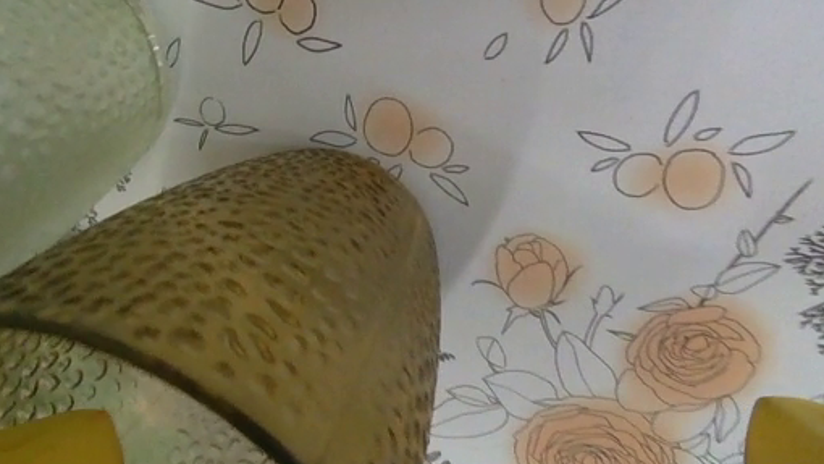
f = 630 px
<question>Without moving the gripper, would the amber cup near (215, 348) need to be moved left to get in line with it?</question>
<answer>No.</answer>
<question>gripper close to the pale-green cup near (5, 107): should it move right or left to line up?</question>
<answer>left</answer>
<question>Would the fingertips stop short of being level with the pale-green cup near (5, 107) if the gripper moved 1 cm the way it points?</question>
<answer>Yes.</answer>
<question>Does the pale-green cup near (5, 107) need to move down or up in the image so that it reaches the amber cup near (215, 348)?</question>
<answer>down</answer>
